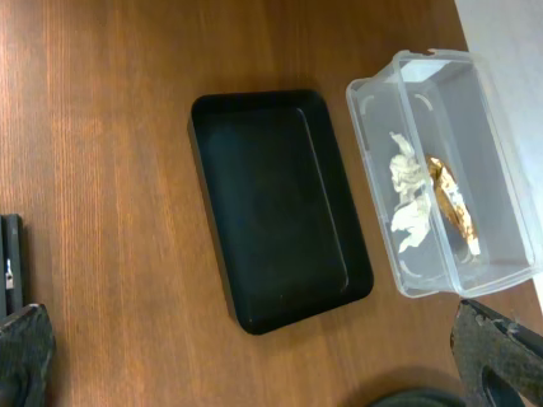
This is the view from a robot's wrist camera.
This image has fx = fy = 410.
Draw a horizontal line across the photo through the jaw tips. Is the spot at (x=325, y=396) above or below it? below
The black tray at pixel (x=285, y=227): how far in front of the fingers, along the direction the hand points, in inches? 14.3 in
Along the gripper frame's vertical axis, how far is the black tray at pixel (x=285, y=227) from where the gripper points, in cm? down: 20.7 cm
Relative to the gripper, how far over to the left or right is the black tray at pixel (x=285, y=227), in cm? right: 3.5 cm
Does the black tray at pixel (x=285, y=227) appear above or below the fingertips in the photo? above
